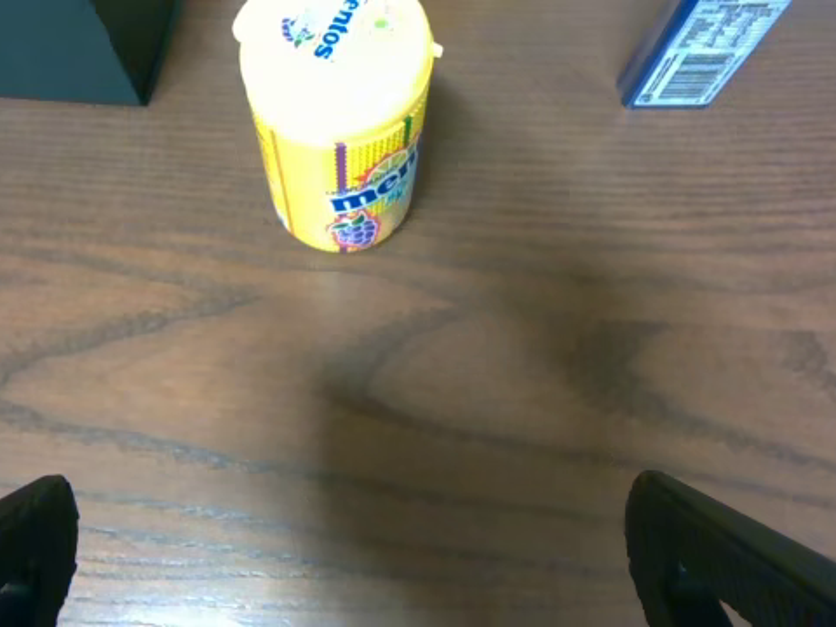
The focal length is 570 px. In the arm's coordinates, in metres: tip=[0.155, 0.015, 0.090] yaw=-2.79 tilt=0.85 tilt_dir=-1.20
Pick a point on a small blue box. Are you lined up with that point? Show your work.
Small blue box: at (704, 37)
Where the gripper would land if lowered straight down: (351, 541)
Offset right in the picture: about 0.137 m
Offset up in the picture: about 0.179 m
Picture right, in the arm's axes = (cos(yaw), sin(yaw)) = (cos(-2.79), sin(-2.79)) = (-0.939, -0.344)
Picture up, in the arm's axes = (-sin(yaw), cos(yaw)) = (0.344, -0.939)
Move = offset right * picture right + offset up * picture up = 0.137 * (-0.939, -0.344) + 0.179 * (0.344, -0.939) = (-0.067, -0.215) m
Goal = tip + move = (0.155, 0.015) + (-0.067, -0.215) = (0.088, -0.200) m
Length of the move = sqrt((-0.067)^2 + (-0.215)^2) = 0.225 m
Lined up (within 0.02 m)? 0.225 >= 0.02, so no
